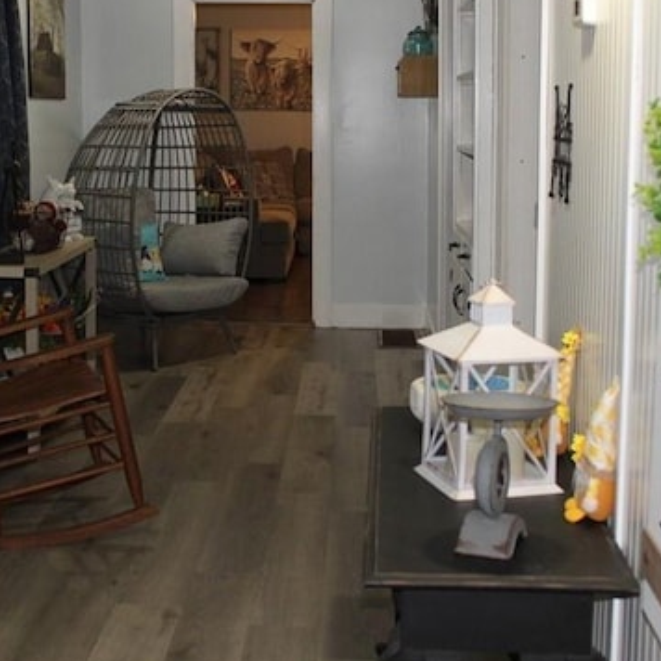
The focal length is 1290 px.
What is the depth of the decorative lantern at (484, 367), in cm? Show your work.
Endpoints: (474, 291), (473, 498)
Physical span: about 36.3 cm
Apparent span = sqrt((474 - 473)^2 + (498 - 291)^2) = 207 px
Depth = focal length * physical span / apparent span = 1290 * 36.3 / 207 = 226.2 cm
